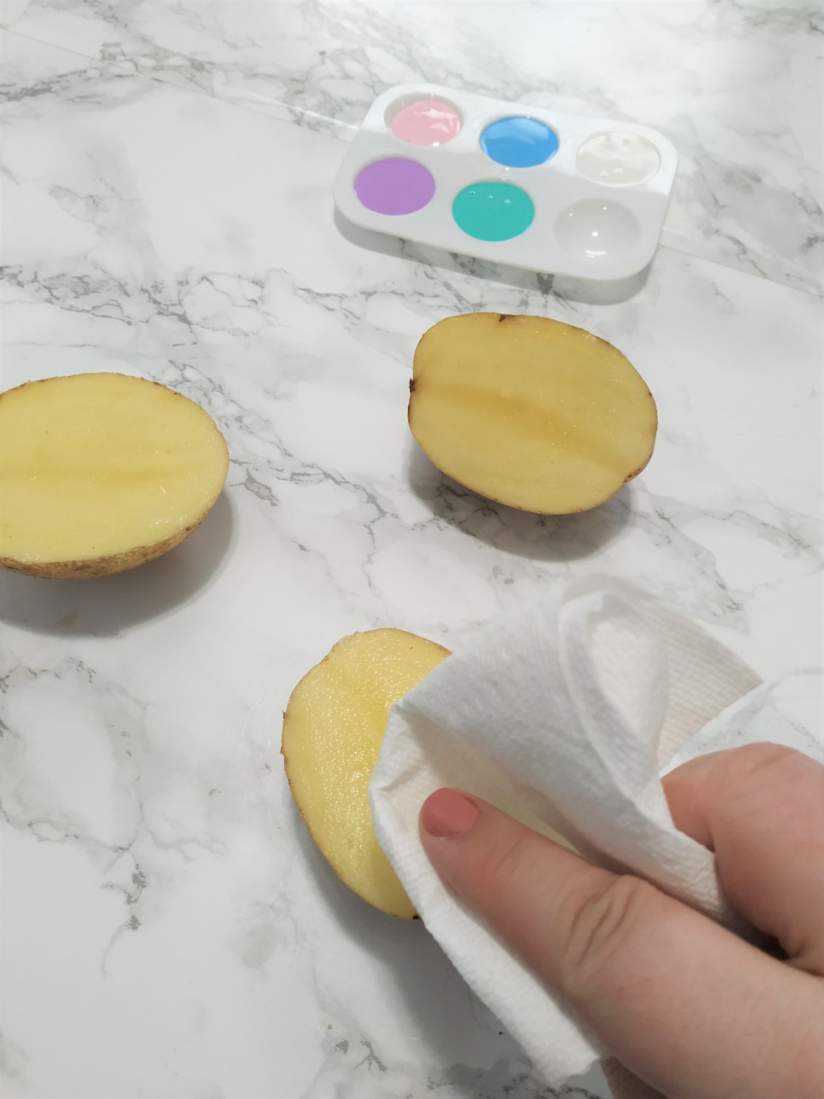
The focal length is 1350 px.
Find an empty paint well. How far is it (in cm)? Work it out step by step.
Location: (597, 230)
Edge pixels: (555, 229), (640, 231)
Size in the image = √((640 - 555)² + (231 - 229)²) = 85 px
Actual size ≈ 3.2 cm
Distance = focal length · actual size / size in the image = 1350 · 3.2 / 85 = 50.8 cm
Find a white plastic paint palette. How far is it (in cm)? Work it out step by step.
Location: (509, 180)
Edge pixels: (344, 157), (664, 207)
Size in the image = √((664 - 344)² + (207 - 157)²) = 324 px
Actual size ≈ 12.3 cm
Distance = focal length · actual size / size in the image = 1350 · 12.3 / 324 = 51.2 cm
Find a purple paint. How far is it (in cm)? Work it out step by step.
Location: (395, 186)
Edge pixels: (355, 186), (434, 185)
Size in the image = √((434 - 355)² + (186 - 185)²) = 79 px
Actual size ≈ 3.0 cm
Distance = focal length · actual size / size in the image = 1350 · 3.0 / 79 = 51.3 cm
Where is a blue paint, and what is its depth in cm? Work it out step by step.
Location: (519, 142)
Edge pixels: (481, 140), (557, 143)
Size in the image = √((557 - 481)² + (143 - 140)²) = 76 px
Actual size ≈ 2.9 cm
Distance = focal length · actual size / size in the image = 1350 · 2.9 / 76 = 51.5 cm
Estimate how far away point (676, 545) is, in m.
0.452
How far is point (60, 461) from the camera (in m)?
0.416
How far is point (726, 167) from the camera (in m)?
0.544
